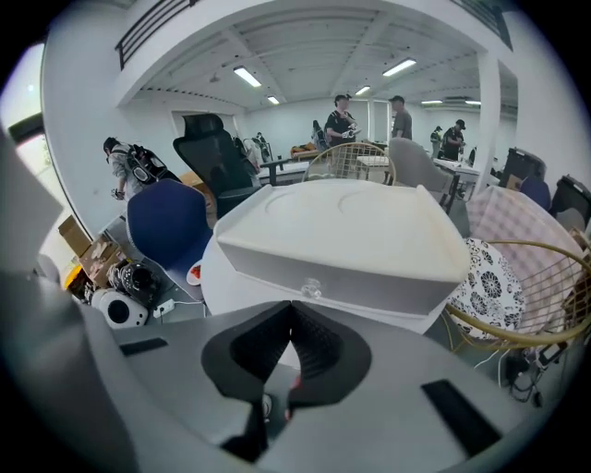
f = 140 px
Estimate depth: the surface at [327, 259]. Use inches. About 4.0 in
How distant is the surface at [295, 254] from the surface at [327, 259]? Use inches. About 1.0 in
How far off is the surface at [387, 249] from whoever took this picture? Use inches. About 3.7 in
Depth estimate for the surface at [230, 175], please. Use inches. About 36.4 in
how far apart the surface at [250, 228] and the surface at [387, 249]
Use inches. About 5.3 in
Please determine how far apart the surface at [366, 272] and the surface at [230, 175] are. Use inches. About 42.8 in
